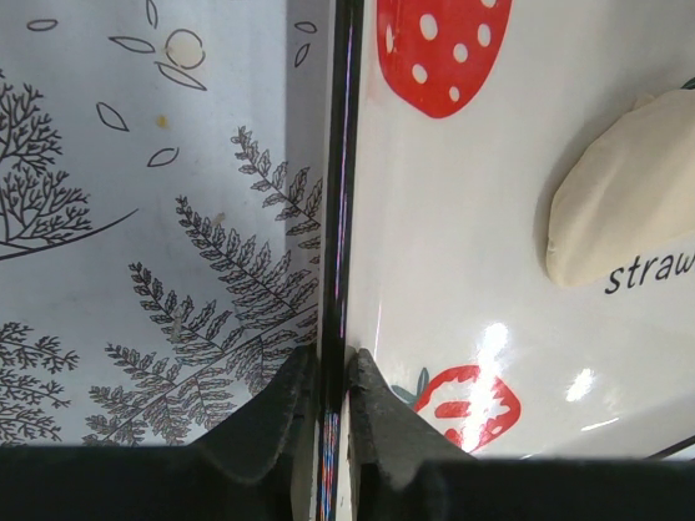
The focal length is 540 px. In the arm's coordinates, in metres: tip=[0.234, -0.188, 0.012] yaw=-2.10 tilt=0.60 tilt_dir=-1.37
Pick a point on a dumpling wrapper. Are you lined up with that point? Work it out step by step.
Dumpling wrapper: at (681, 165)
Spot straight below the gripper: (329, 359)
Offset right in the picture ≈ 0.123 m
Offset up in the picture ≈ 0.043 m
Picture right, in the arm's axes = (cos(yaw), sin(yaw)) = (cos(-2.10), sin(-2.10)) = (-0.505, -0.863)
Picture up, in the arm's axes = (-sin(yaw), cos(yaw)) = (0.863, -0.505)
Move = offset right · picture right + offset up · picture up = 0.123 · (-0.505, -0.863) + 0.043 · (0.863, -0.505) = (-0.025, -0.128) m
New position = tip + move = (0.234, -0.188) + (-0.025, -0.128) = (0.209, -0.316) m
Length of the move = √((-0.025)² + (-0.128)²) = 0.130 m
Lined up (within 0.02 m)? 0.130 ≥ 0.02, so no
